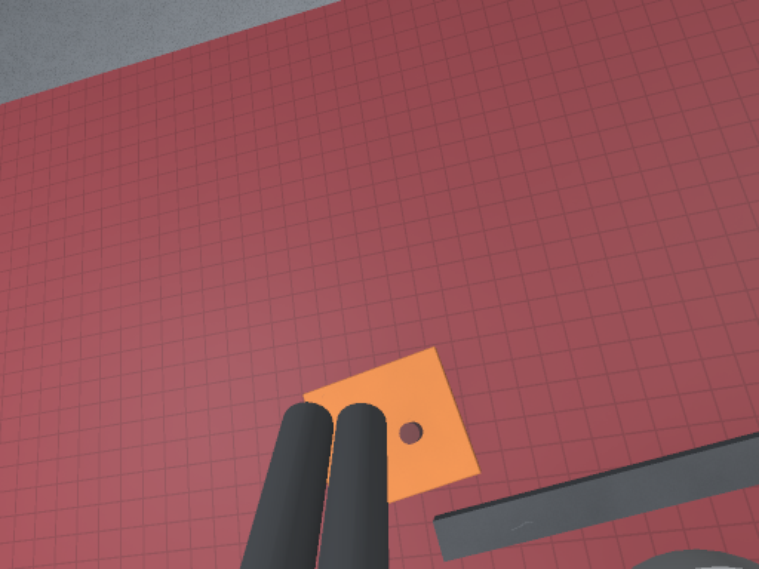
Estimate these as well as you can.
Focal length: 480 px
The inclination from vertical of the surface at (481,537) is 90 degrees.
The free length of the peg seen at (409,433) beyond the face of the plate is 14 millimeters.
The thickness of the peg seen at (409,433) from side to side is 10 millimeters.
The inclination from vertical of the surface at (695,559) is 0 degrees.
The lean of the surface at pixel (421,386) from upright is 90 degrees.
